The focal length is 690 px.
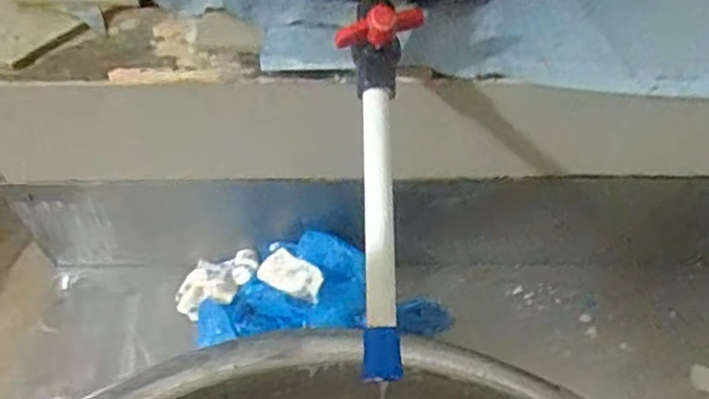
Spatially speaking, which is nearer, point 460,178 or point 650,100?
point 650,100

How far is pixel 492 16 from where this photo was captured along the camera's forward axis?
24.78 inches

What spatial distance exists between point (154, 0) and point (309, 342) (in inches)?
13.44

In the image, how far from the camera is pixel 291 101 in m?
0.627

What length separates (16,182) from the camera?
70.6cm

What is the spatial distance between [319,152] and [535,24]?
237mm

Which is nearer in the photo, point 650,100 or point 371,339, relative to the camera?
point 371,339

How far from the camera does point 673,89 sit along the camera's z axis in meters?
0.589

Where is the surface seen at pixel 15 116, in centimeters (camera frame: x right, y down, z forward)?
(-29.9, -7.3, 64.1)

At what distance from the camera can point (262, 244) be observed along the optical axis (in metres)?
0.790

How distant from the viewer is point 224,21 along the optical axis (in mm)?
635

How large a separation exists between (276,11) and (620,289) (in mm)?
492

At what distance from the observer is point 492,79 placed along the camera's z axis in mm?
592

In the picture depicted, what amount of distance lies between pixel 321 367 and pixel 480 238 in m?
0.271

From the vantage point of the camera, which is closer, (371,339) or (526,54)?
(371,339)

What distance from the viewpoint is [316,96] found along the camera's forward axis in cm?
62.3

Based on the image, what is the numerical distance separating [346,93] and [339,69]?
0.032 metres

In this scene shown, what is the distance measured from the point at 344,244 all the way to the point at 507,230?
0.598 feet

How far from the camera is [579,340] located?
76.4 cm

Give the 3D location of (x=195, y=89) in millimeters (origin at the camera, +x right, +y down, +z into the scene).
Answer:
(-136, -94, 610)

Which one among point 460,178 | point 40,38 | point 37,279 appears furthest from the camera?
point 37,279

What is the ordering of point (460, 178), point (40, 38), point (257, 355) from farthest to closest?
point (460, 178) > point (40, 38) > point (257, 355)

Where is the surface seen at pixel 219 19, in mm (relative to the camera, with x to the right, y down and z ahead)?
(-120, -161, 635)
